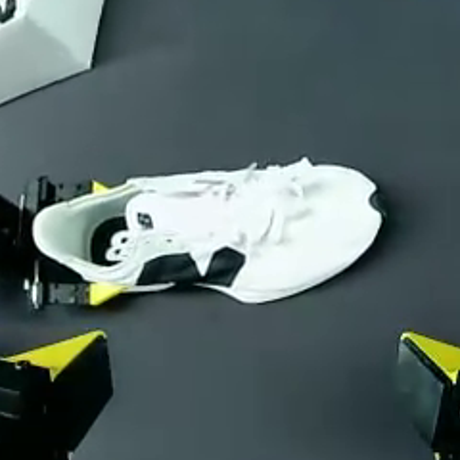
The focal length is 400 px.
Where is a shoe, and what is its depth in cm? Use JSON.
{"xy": [217, 236], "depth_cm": 29.9}
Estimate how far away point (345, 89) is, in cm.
38.9
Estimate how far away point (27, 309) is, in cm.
43.1
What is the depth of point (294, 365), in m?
0.33
